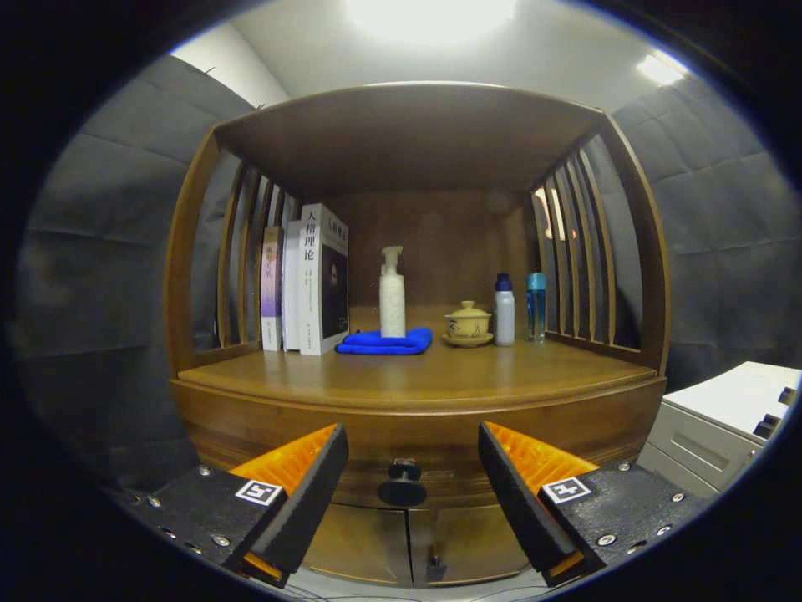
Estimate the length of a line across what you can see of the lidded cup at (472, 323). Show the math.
Real size: about 7.2 cm
Edges: (447, 323), (489, 323)
Apparent size = 489 - 447 = 42 px
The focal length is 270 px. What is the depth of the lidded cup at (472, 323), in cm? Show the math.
Depth = focal length * real size / apparent size = 270 * 7.2 / 42 = 46.3 cm
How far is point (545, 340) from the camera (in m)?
0.472
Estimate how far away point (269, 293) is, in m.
0.402
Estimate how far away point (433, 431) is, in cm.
19.6
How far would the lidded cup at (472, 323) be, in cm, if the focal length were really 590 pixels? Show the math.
Depth = focal length * real size / apparent size = 590 * 7.2 / 42 = 101.1 cm
